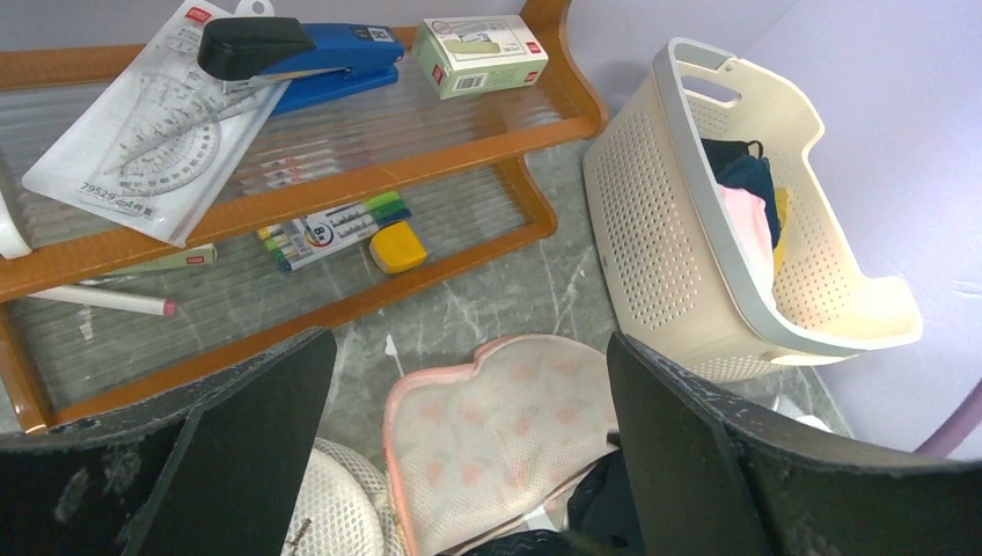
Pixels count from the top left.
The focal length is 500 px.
Which way is the basket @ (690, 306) from the fingertips, left or right, and how far?
1. left by 0.202m
2. right by 0.202m
Answer:
2
Compute the distance between the fingertips and the wooden rack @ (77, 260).
1. 0.389m
2. 0.227m
3. 0.666m
Answer:
2
